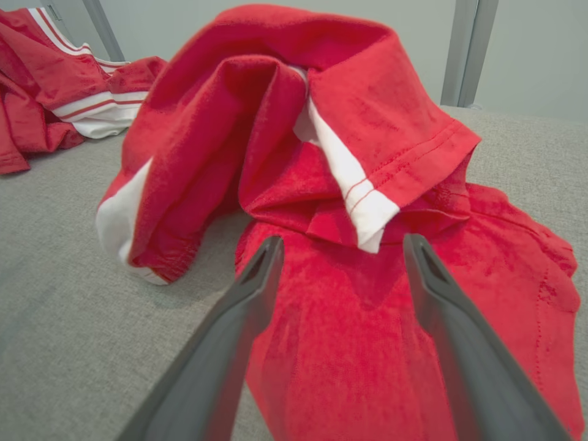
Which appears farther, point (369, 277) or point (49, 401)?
point (49, 401)

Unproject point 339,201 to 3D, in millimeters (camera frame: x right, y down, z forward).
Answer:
(20, -9, 132)

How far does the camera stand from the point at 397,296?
4.89 inches

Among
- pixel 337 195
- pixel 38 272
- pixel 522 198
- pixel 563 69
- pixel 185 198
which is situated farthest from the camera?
pixel 563 69

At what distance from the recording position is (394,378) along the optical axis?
0.349 ft

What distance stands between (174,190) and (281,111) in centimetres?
5.8

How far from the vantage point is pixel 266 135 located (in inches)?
5.22

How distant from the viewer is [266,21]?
0.12m

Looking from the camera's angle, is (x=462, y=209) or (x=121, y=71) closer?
(x=462, y=209)

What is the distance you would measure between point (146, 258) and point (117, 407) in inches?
2.77

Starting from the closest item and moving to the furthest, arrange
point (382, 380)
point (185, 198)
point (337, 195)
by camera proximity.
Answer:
point (382, 380) → point (337, 195) → point (185, 198)

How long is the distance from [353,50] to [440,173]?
64 mm

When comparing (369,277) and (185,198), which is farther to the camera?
(185,198)

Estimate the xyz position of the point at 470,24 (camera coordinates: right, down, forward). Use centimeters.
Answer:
(30.6, -34.3, 47.7)

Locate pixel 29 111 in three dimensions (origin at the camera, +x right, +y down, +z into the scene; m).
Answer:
(-0.263, -0.109, 0.321)

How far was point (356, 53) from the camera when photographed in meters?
0.12

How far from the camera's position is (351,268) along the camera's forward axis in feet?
0.44

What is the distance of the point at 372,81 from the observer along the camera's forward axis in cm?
11.6

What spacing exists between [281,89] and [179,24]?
825mm

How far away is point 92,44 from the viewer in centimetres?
90.1

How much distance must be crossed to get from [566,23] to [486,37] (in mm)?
121

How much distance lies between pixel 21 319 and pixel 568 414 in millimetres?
283

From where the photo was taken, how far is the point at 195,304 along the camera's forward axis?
6.80 inches
